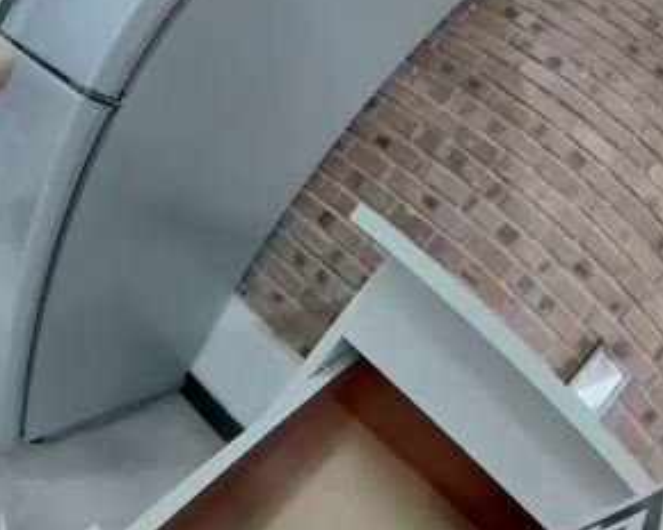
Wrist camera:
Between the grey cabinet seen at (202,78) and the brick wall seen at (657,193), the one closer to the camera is the grey cabinet.
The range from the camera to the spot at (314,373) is thirty centimetres.
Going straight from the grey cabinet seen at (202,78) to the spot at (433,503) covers sixty-four centimetres.
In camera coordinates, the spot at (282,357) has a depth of ninety-one centimetres.
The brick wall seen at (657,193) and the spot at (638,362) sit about thirty-nine centimetres from each other.
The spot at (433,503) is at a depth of thirty-three centimetres.
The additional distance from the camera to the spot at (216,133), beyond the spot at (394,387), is twenty centimetres.
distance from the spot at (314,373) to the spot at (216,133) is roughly forty-four centimetres
